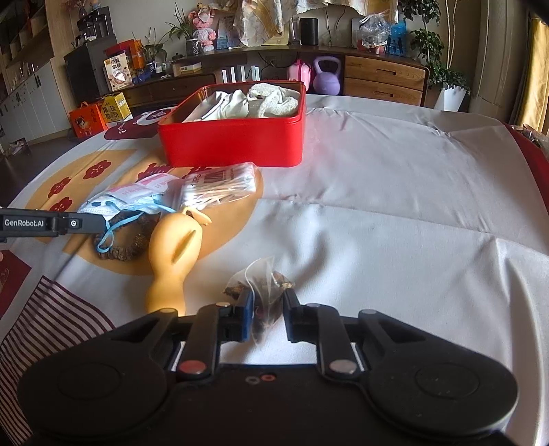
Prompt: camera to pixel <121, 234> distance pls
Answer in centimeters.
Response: around 22 centimeters

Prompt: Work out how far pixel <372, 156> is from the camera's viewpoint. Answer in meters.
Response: around 0.30 meters

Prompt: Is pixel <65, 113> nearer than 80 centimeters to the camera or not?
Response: no

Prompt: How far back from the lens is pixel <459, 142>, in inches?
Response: around 13 inches

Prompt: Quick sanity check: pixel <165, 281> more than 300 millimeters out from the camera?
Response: no

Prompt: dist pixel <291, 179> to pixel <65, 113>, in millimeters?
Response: around 2977 millimeters

